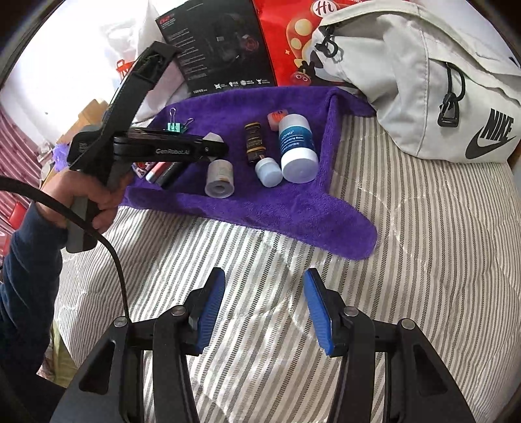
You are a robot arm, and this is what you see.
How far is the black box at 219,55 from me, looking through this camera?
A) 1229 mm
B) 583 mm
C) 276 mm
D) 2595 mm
C
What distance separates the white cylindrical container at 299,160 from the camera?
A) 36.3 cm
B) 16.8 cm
B
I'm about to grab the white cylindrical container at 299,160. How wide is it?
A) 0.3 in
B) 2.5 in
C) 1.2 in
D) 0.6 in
C
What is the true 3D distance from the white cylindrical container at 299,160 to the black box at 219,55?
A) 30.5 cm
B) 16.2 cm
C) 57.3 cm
A
